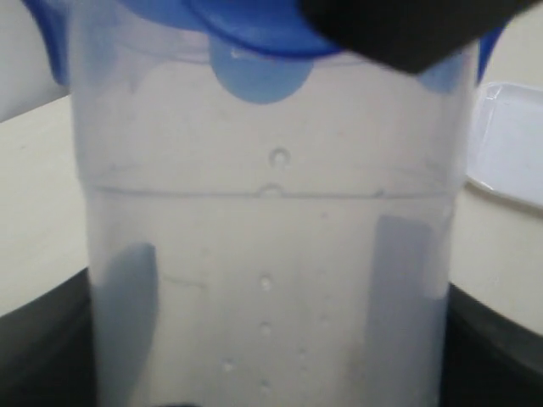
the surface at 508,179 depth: 291 millimetres
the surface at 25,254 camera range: 229 millimetres
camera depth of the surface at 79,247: 234 millimetres
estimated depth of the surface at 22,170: 290 millimetres
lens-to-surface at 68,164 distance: 295 millimetres
